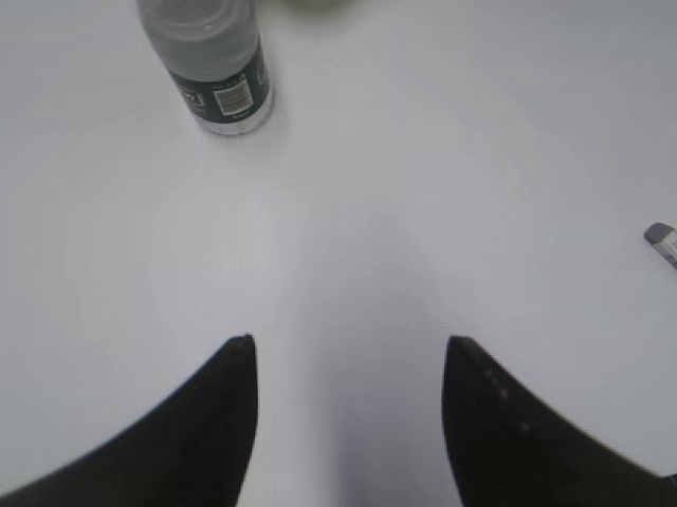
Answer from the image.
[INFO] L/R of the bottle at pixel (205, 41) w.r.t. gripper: left
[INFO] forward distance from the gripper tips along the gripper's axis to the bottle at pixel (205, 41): 0.190 metres
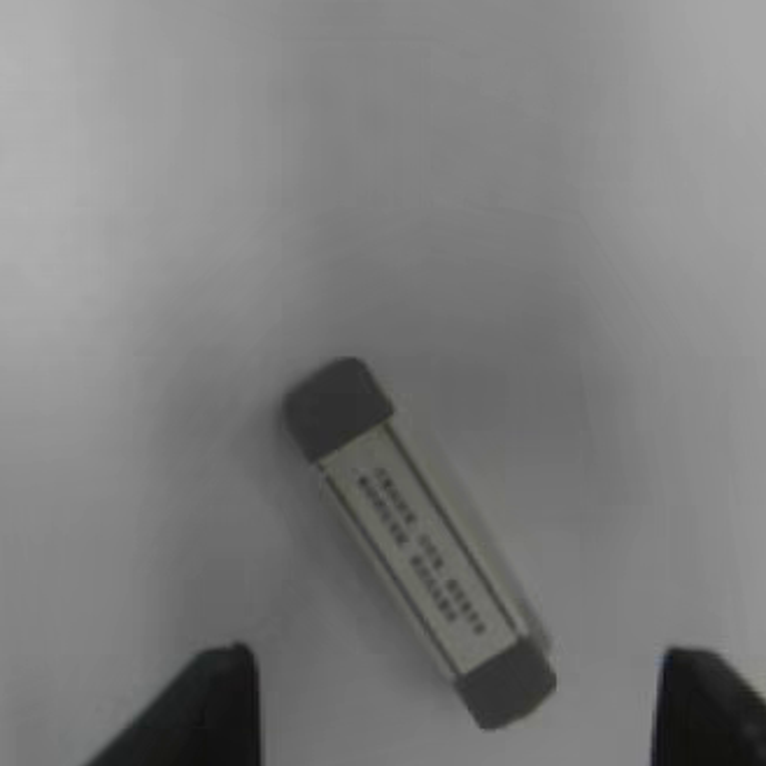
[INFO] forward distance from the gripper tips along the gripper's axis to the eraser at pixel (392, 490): 0.067 metres
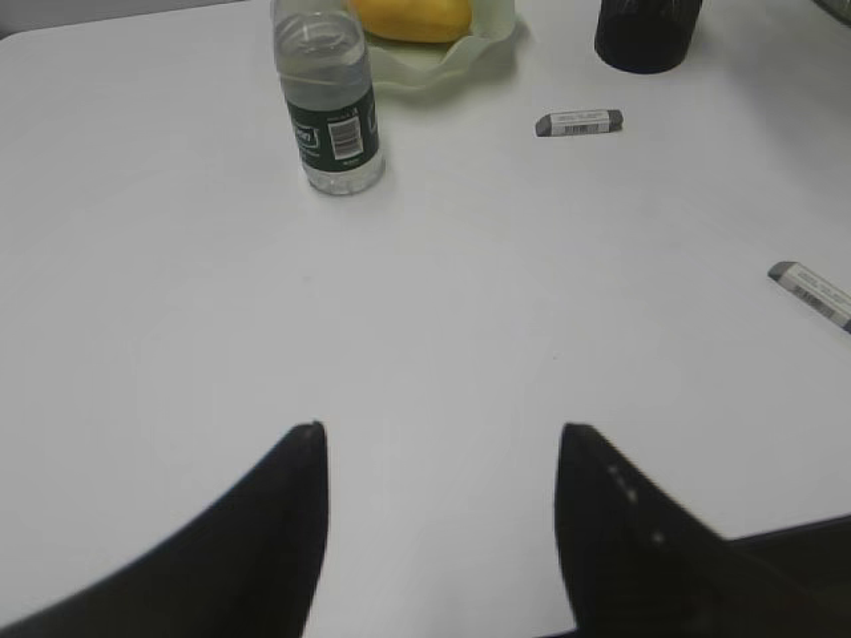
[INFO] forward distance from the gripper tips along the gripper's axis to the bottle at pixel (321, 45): 0.329 metres
